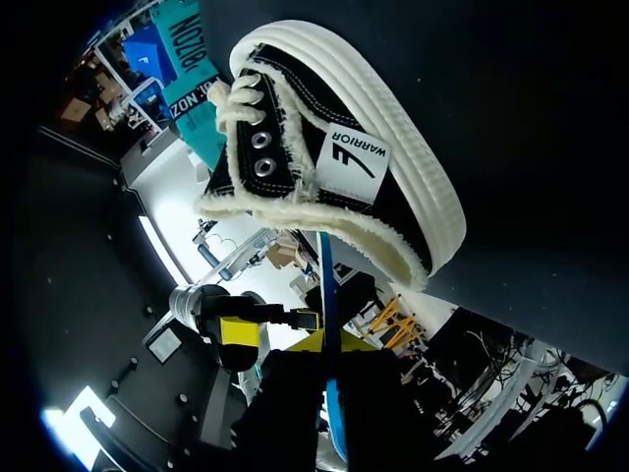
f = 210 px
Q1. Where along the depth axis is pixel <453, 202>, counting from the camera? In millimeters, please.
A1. 106 millimeters.

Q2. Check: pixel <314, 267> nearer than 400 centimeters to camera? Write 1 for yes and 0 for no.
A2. 1

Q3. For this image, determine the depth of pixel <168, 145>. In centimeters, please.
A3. 259.3 centimeters.

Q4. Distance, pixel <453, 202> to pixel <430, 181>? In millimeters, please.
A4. 21 millimeters.

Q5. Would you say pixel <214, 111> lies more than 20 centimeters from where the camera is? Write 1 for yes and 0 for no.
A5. 1

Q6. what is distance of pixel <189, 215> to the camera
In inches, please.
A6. 119.3 inches.

